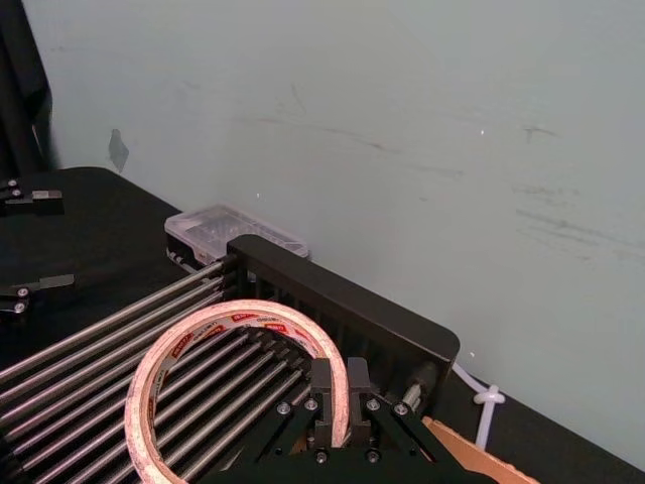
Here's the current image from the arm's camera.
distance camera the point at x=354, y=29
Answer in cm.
33.5 centimetres
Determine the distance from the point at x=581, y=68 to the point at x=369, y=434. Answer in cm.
25.3 centimetres
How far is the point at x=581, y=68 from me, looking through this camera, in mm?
247 millimetres
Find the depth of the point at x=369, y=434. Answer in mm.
147 millimetres
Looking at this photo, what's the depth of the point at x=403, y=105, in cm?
33.0 centimetres
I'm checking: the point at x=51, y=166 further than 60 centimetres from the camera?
yep
